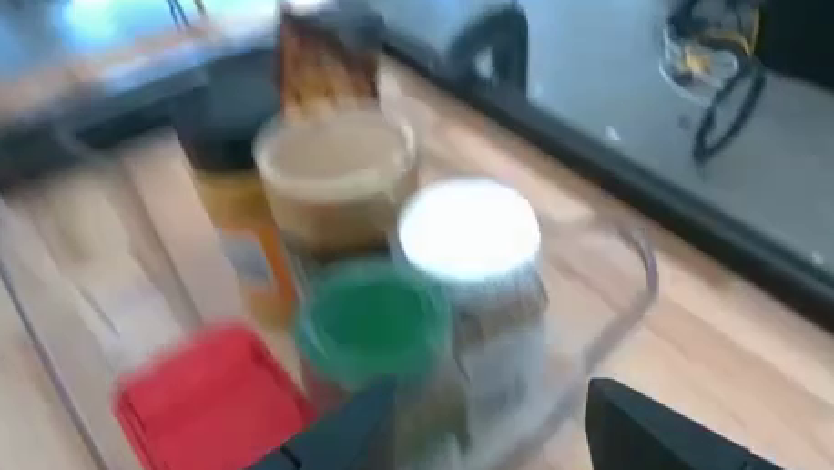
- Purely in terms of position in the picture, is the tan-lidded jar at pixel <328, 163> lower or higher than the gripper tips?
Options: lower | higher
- higher
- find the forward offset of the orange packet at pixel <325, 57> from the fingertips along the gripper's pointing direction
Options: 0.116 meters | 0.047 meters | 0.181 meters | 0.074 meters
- 0.181 meters
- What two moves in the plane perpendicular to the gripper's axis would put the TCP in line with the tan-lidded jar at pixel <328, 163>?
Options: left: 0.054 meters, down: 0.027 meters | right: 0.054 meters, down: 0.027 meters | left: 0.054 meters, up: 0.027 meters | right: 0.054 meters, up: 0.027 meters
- left: 0.054 meters, up: 0.027 meters
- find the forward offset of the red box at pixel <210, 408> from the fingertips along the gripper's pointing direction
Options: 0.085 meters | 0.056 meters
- 0.056 meters
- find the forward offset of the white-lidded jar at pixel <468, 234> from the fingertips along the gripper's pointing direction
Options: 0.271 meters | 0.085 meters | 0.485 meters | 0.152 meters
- 0.085 meters
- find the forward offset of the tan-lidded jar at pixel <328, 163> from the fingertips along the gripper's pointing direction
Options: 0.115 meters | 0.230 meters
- 0.115 meters
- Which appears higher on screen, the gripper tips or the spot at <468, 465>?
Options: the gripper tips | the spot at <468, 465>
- the gripper tips
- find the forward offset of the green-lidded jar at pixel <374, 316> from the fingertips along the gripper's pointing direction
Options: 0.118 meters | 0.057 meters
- 0.057 meters
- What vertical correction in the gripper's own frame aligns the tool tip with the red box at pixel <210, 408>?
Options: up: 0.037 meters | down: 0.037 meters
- down: 0.037 meters
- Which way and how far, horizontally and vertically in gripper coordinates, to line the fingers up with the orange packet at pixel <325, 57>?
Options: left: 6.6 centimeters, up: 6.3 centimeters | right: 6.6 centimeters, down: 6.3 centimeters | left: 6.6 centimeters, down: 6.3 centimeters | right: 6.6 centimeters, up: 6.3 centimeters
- left: 6.6 centimeters, up: 6.3 centimeters
